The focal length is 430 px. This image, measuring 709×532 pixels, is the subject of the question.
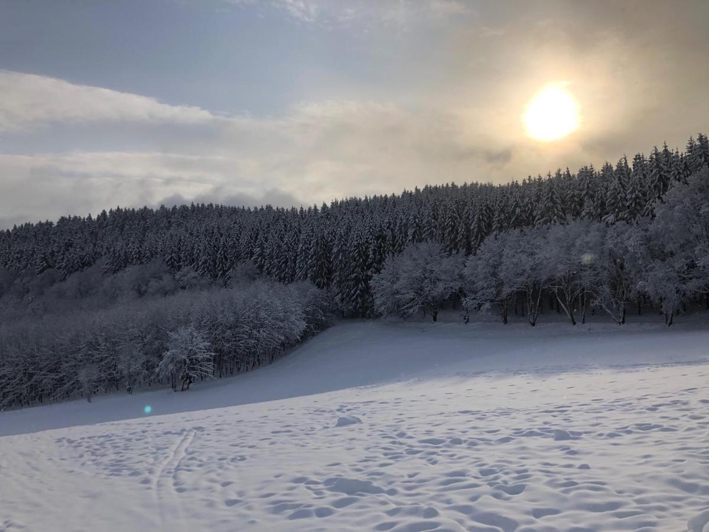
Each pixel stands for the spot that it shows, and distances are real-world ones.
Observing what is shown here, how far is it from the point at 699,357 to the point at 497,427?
1970 cm

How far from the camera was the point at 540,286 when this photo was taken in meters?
54.9

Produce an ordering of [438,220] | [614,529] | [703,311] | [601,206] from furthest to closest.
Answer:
[438,220]
[601,206]
[703,311]
[614,529]

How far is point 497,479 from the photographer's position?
305 inches

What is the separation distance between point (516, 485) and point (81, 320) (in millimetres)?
72183

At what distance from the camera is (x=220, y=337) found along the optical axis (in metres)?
56.9

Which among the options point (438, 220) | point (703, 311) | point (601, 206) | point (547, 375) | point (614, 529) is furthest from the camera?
point (438, 220)

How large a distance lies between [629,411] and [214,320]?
175ft

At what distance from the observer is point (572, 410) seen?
39.7 feet

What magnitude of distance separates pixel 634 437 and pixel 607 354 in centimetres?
2413

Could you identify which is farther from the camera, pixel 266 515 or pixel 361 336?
pixel 361 336

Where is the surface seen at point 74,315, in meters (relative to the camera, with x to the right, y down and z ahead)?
(-49.83, 8.79, 77.00)

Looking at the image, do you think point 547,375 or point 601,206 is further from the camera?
point 601,206

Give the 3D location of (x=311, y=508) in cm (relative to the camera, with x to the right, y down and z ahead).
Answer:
(-75, 421, 752)

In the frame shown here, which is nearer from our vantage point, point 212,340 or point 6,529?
point 6,529

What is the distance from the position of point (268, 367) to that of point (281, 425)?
43.9m

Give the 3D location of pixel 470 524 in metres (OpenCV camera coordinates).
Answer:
(1.69, 3.75, 6.28)

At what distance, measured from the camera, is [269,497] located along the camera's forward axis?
8250mm

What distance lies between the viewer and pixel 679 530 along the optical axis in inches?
214

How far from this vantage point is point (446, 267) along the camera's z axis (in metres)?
64.1

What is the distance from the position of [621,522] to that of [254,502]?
19.7 feet

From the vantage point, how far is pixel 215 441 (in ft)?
43.4

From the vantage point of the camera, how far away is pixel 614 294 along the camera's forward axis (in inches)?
1969
